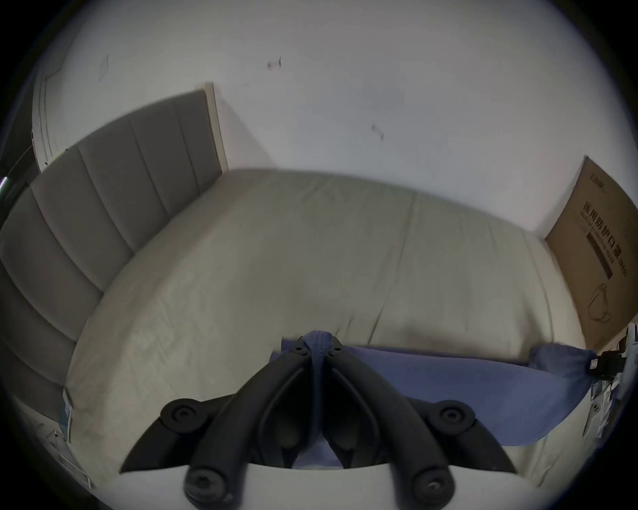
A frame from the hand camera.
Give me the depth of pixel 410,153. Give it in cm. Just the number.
50.3
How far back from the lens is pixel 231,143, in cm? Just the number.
61.9
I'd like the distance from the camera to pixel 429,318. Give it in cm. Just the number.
26.2
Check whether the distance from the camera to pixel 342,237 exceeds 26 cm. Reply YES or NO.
YES.
